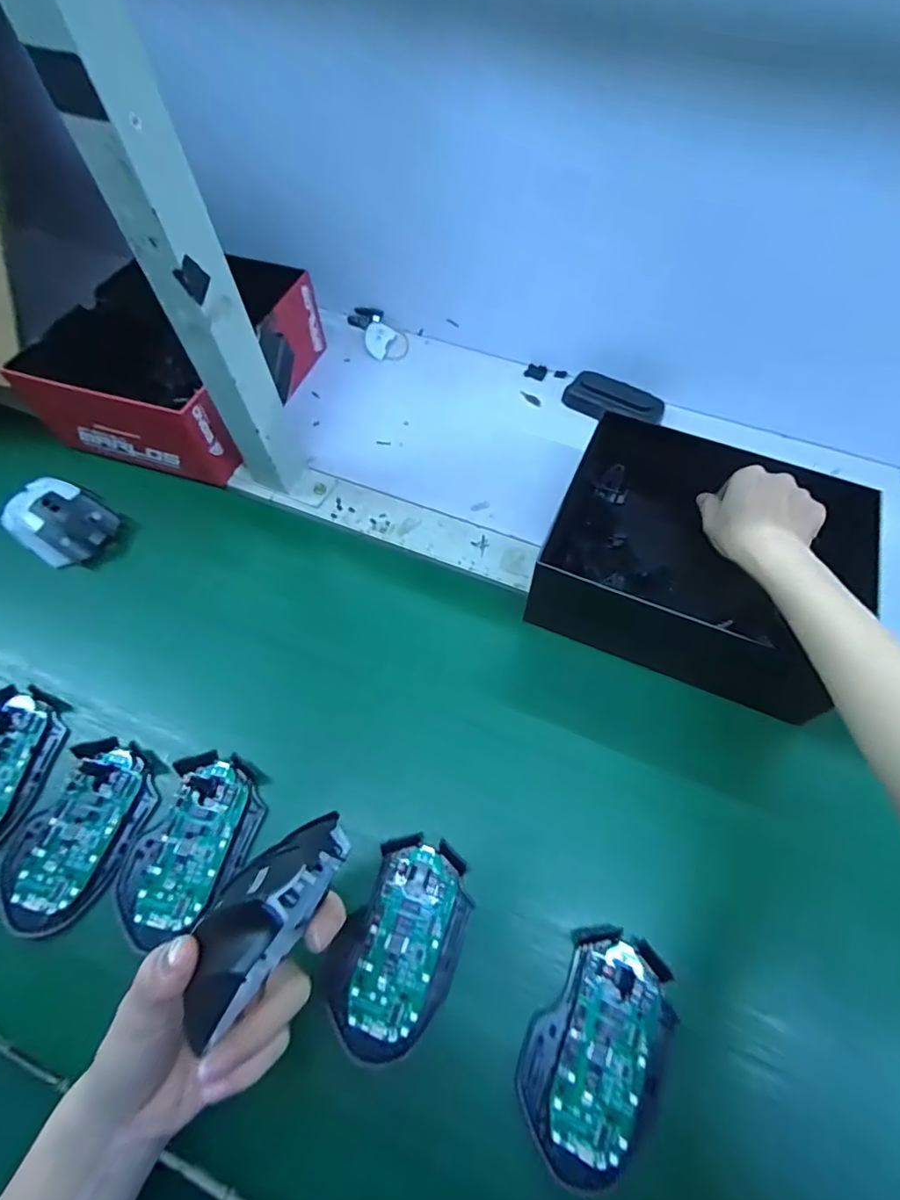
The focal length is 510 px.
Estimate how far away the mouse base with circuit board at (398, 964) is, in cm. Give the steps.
Opposite edges: (449, 845), (346, 1051)
Real size ≈ 14.4 cm
Size in the image = √((449 - 346)² + (1051 - 845)²) = 230 px
Depth = focal length · real size / size in the image = 510 · 14.4 / 230 = 31.9 cm
